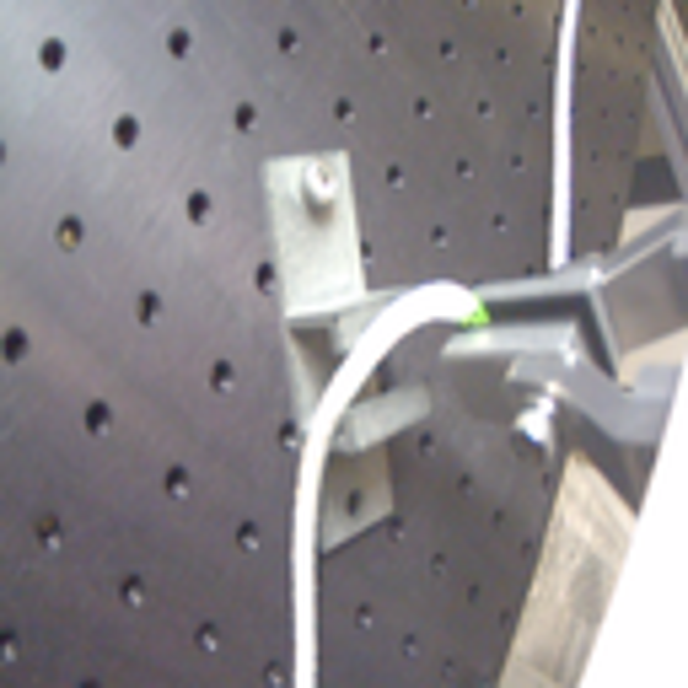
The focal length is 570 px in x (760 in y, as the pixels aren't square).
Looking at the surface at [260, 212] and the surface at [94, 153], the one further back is the surface at [260, 212].
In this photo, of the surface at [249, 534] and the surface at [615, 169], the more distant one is the surface at [615, 169].
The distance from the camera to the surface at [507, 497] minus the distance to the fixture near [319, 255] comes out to 6cm.
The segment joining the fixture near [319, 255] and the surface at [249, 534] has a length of 6cm.
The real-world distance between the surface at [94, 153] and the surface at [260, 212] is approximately 5cm.
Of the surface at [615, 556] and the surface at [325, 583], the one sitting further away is the surface at [615, 556].
